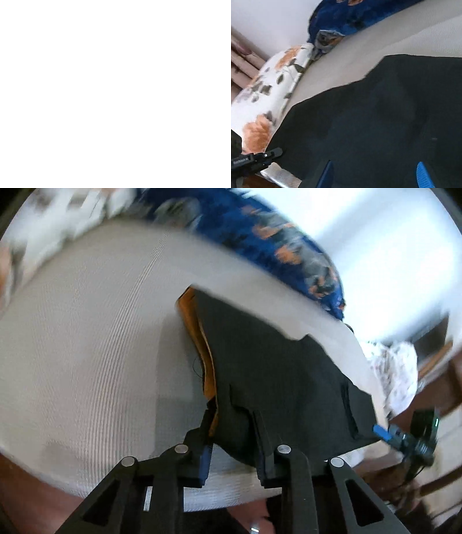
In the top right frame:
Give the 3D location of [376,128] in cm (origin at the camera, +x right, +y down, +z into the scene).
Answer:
(3.9, 4.5, 23.2)

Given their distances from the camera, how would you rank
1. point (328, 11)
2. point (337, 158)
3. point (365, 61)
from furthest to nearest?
point (328, 11)
point (365, 61)
point (337, 158)

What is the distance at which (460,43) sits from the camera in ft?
0.757

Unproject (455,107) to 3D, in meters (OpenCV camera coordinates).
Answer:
(0.118, 0.012, 0.172)

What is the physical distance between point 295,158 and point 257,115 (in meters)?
0.463

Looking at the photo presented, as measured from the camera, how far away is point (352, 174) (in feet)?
0.706

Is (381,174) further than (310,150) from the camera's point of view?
No

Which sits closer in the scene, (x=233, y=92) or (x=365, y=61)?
(x=365, y=61)

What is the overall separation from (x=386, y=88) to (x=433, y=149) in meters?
0.124

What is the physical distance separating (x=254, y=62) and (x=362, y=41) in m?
0.905

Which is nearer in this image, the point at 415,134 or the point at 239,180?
the point at 415,134

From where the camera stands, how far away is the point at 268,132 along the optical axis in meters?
0.672

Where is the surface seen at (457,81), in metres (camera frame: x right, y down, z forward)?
(0.132, -0.019, 0.189)

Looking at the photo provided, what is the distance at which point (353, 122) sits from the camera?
0.271m

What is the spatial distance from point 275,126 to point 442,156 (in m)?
0.668

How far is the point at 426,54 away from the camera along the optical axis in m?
0.277

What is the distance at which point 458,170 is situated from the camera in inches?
5.05

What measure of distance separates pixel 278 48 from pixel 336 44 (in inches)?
21.57

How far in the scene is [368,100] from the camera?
0.280 meters

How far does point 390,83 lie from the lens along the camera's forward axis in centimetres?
26.5

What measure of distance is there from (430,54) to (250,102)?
79.1 centimetres

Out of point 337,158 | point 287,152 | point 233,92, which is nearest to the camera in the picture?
point 337,158

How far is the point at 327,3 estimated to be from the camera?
2.049ft
